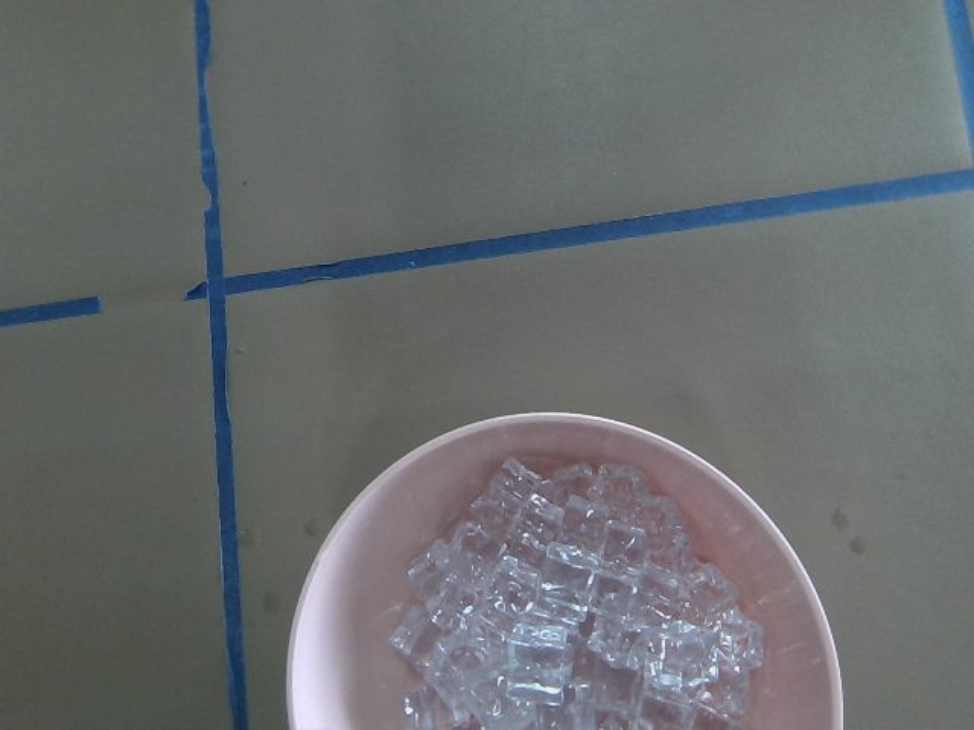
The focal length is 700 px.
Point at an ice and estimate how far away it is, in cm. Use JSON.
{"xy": [539, 653], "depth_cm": 30.9}
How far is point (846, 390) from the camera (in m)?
0.35
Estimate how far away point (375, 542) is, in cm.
30.1
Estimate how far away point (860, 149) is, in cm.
35.5
